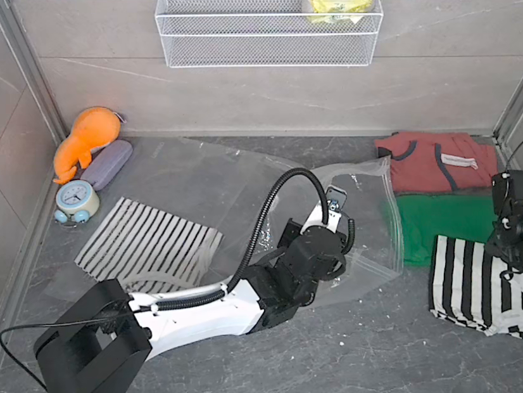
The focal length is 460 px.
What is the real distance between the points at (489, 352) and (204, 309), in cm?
63.1
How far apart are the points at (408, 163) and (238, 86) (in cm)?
46.6
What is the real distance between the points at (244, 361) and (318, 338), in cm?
14.8
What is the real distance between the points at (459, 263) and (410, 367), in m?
0.252
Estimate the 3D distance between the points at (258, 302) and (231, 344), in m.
0.337
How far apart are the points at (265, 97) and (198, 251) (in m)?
0.433
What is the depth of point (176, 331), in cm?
49.4
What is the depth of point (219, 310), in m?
0.550
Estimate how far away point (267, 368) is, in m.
0.852
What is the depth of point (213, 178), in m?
1.161
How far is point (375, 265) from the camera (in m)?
0.876
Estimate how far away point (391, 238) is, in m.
1.003
